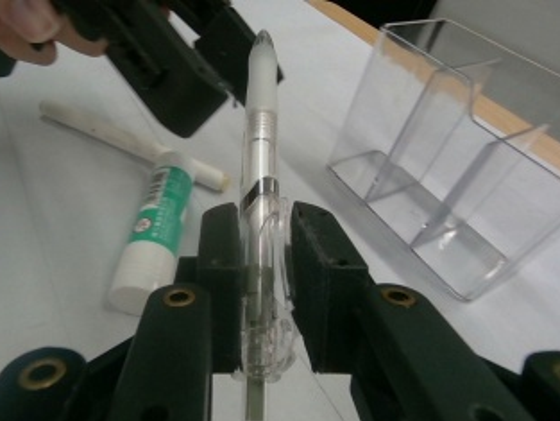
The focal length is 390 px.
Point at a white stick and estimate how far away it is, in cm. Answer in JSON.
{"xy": [79, 120], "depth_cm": 26.4}
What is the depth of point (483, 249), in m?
0.196
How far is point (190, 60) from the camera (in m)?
0.106
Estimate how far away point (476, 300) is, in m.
0.218
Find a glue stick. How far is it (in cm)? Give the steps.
Location: (145, 273)
Edges: (132, 226), (180, 242)
Apparent span = sqrt((180 - 132)^2 + (242 - 226)^2) = 51 px
Actual span: about 2.4 cm
Distance = focal length * actual span / apparent span = 390 * 2.4 / 51 = 18.4 cm
